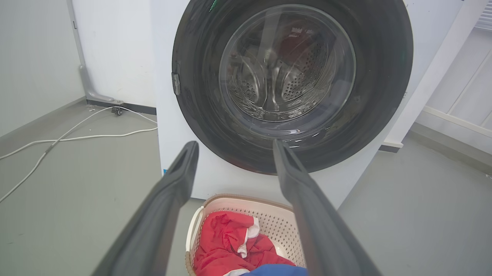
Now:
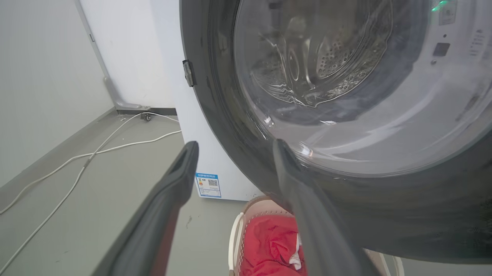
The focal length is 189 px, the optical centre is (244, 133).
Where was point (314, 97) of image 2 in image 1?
[277, 116]
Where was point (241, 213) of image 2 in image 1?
[202, 206]
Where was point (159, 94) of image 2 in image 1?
[135, 90]
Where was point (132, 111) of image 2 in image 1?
[103, 103]
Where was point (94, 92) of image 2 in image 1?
[67, 78]
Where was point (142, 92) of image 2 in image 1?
[117, 87]
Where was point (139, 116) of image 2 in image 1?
[110, 109]
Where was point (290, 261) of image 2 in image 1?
[238, 250]
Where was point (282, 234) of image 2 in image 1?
[234, 227]
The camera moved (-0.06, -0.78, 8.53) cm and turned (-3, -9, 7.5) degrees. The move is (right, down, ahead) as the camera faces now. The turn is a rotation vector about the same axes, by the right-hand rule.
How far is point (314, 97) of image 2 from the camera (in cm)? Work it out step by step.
Match in image 1: (277, 116)
Lens distortion: small
Corrected for the turn = (277, 116) rotated by (3, 9, -7.5) degrees = (306, 99)
Parallax in x = 306 - 314 = -8 px, too small to triangulate
Estimated depth ≈ 41.5 cm
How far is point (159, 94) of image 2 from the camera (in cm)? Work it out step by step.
Match in image 1: (135, 90)
Lens distortion: small
Corrected for the turn = (135, 90) rotated by (3, 9, -7.5) degrees = (166, 95)
Parallax in x = 166 - 159 = 7 px, too small to triangulate
Estimated depth ≈ 109.0 cm
